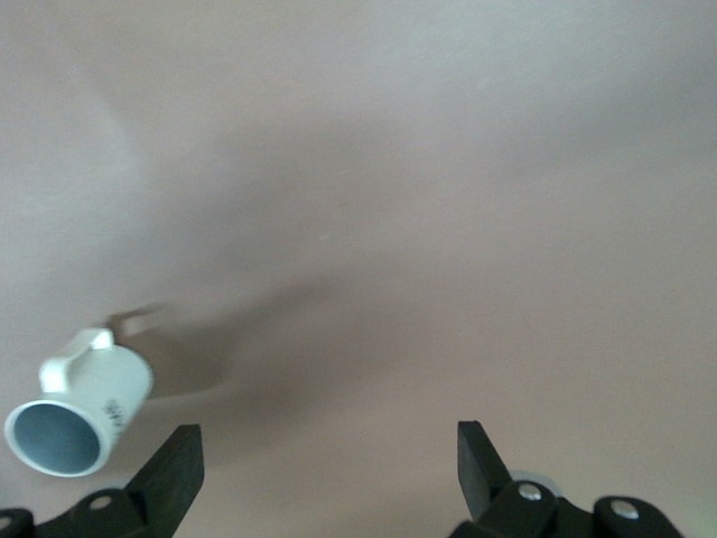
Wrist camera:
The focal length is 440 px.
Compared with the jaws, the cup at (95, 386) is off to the left.
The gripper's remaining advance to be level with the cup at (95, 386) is 21.9 centimeters.
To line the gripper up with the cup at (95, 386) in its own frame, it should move 22.7 centimeters left and 7.0 centimeters down.
